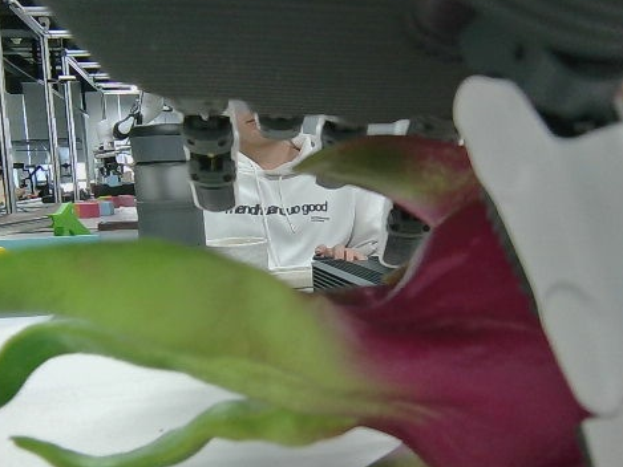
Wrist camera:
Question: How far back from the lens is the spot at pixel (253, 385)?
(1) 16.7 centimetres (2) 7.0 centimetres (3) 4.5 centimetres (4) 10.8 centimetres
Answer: (4)

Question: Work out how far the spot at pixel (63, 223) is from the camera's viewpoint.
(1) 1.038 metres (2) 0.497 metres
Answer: (1)

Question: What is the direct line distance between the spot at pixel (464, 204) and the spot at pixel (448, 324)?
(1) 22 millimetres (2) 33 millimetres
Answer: (1)

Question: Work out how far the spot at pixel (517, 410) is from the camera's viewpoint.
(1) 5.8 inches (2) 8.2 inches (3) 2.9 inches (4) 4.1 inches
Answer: (4)

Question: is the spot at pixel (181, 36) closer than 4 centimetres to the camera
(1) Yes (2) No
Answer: (2)

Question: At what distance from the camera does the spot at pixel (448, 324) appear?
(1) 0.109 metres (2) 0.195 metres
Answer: (1)

